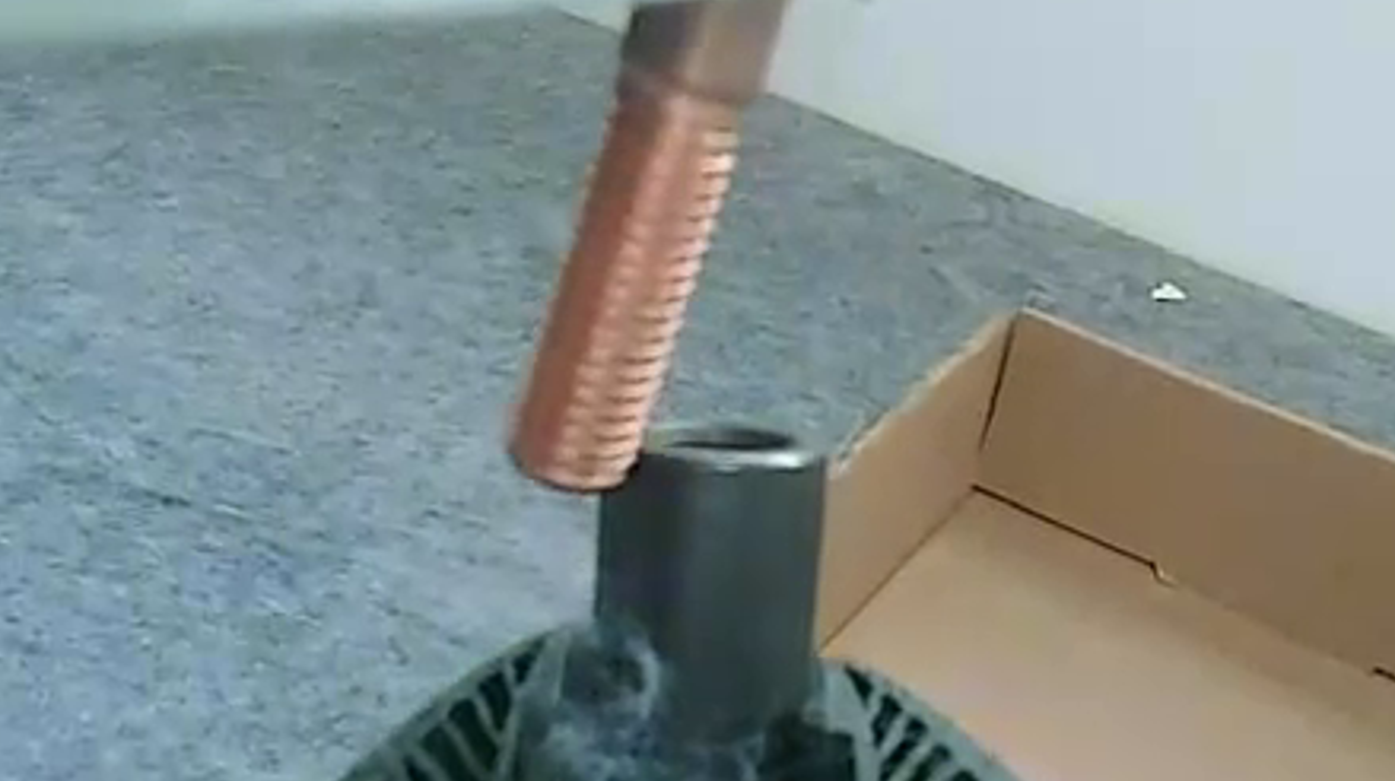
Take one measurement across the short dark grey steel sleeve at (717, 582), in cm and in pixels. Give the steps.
Actual size ≈ 1.7 cm
Edges: (599, 577), (818, 587)
Size in pixels = √((818 − 599)² + (587 − 577)²) = 219 px
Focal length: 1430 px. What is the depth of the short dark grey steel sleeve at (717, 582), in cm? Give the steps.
Distance = focal length × actual size / size in pixels = 1430 × 1.7 / 219 = 11.1 cm
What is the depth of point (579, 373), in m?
0.103
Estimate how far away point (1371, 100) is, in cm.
43.2
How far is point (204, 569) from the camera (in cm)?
30.1
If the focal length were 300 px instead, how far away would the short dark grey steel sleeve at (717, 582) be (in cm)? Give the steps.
Distance = focal length × actual size / size in pixels = 300 × 1.7 / 219 = 2.3 cm
